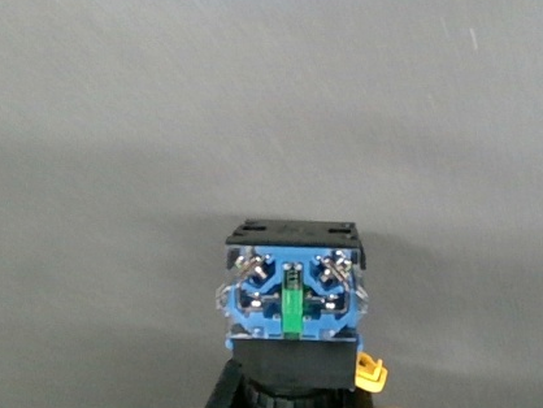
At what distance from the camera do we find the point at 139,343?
19.1 centimetres

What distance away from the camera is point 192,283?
184mm

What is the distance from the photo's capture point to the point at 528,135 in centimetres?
16.0

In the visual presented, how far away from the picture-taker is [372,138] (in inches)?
6.56

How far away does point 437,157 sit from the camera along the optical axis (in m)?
0.165

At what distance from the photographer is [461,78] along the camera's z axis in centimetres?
15.9

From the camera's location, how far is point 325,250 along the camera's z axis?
123mm

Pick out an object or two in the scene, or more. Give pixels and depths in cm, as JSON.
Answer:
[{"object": "red-capped button", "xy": [294, 318], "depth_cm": 12.2}]

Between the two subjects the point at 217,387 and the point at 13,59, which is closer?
the point at 217,387

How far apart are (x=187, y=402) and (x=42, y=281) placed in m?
0.069

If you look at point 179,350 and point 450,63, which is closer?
point 450,63

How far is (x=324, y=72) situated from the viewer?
16.5cm

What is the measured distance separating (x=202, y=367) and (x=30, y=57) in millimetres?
122

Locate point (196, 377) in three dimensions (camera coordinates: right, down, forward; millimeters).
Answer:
(-28, 65, 191)

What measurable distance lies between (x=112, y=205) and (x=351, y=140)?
86 millimetres

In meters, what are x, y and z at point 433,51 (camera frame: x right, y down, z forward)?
(0.052, -0.049, 0.159)

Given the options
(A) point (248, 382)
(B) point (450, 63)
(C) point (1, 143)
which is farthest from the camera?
(C) point (1, 143)

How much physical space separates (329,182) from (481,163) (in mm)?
52
